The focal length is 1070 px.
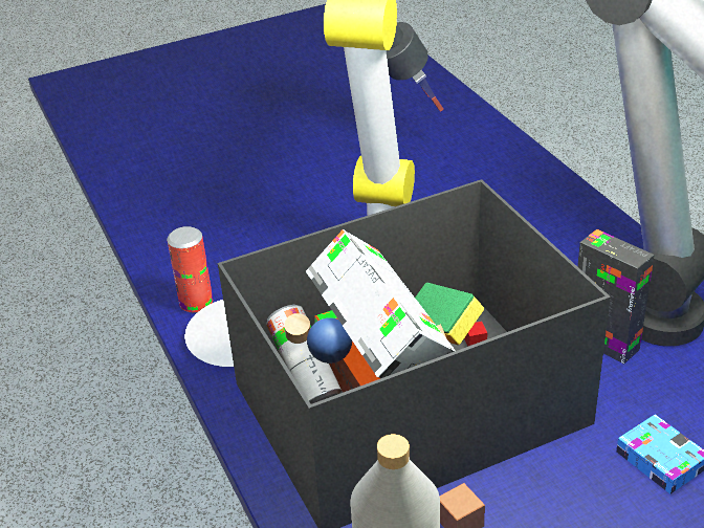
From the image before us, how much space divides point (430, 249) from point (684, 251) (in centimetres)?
35.1

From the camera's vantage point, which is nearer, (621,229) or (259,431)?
(259,431)

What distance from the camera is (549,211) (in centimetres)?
182.9

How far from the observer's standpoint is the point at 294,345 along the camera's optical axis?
138.5 cm

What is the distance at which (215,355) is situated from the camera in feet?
5.13

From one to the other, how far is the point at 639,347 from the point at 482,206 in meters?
0.30

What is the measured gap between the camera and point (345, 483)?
1273 mm

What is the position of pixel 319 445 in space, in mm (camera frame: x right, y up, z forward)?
(-38, -207, 1216)

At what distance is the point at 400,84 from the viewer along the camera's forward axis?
221.6 centimetres

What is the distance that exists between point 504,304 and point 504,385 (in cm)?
27.8

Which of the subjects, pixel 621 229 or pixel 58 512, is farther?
pixel 58 512

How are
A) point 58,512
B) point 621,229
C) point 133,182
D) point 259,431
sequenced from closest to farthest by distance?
point 259,431
point 621,229
point 133,182
point 58,512

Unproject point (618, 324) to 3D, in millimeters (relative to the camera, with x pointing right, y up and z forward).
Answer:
(370, -84, 1491)

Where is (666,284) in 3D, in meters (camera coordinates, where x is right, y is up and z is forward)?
(0.436, -0.028, 1.488)

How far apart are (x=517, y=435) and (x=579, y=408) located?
0.10 meters

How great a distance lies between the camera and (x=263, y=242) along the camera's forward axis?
1798 millimetres

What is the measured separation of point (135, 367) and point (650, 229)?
1585 mm

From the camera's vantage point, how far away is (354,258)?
131.8 cm

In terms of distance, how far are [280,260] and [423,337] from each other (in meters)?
0.29

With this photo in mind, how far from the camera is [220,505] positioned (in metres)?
2.33

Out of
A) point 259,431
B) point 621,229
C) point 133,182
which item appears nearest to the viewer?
point 259,431

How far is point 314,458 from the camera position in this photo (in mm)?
1225
